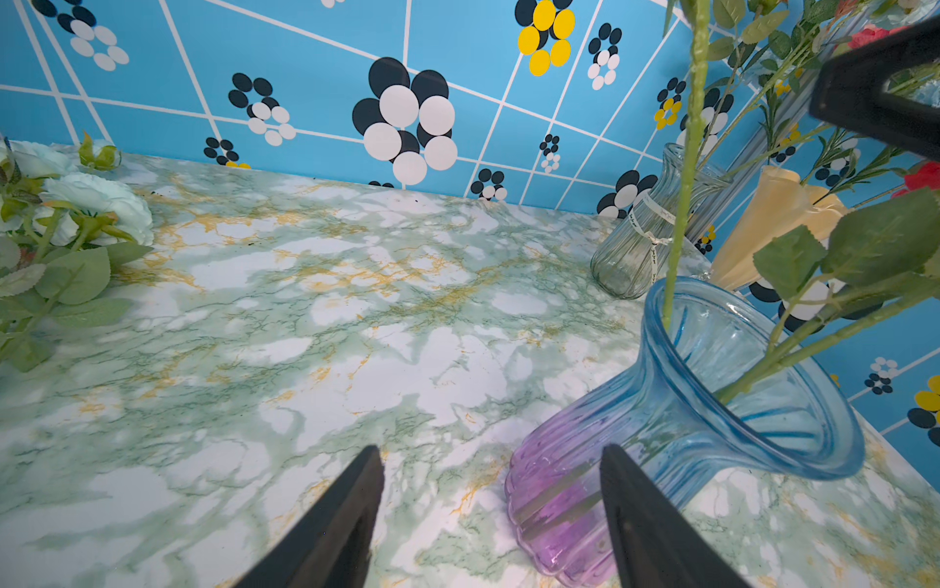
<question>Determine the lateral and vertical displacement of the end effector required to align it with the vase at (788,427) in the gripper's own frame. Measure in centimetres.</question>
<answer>Right by 14.9 cm / down by 4.8 cm</answer>
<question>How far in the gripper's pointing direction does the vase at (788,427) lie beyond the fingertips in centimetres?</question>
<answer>5.1 cm</answer>
